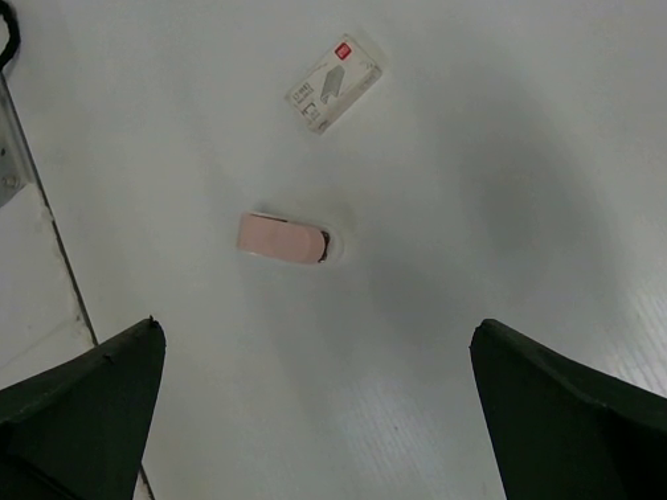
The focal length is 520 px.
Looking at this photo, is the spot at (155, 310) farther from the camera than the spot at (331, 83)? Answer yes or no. yes
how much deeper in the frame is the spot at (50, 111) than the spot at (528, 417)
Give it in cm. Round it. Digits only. 33
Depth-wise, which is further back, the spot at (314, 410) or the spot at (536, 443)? spot at (314, 410)
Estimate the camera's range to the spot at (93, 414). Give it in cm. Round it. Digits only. 10
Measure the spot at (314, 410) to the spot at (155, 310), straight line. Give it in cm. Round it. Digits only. 14
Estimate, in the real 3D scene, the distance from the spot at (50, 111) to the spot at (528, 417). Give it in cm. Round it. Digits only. 46
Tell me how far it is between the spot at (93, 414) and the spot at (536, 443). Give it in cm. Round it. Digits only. 9
